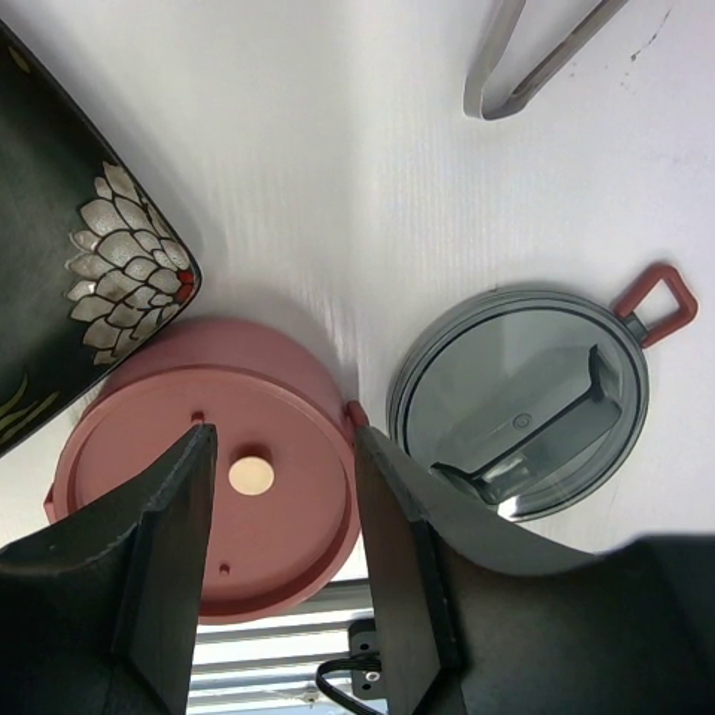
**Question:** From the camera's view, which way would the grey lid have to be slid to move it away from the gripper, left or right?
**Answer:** right

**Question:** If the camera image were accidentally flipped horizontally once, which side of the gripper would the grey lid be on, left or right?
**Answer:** left

